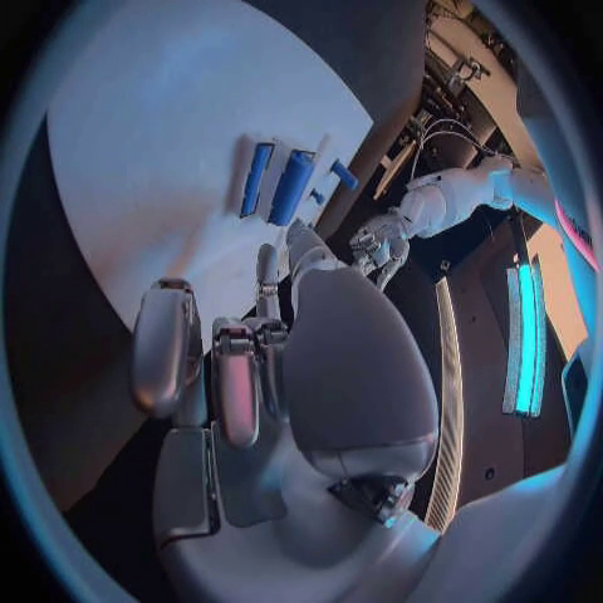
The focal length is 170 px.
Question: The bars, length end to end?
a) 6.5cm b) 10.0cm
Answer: a

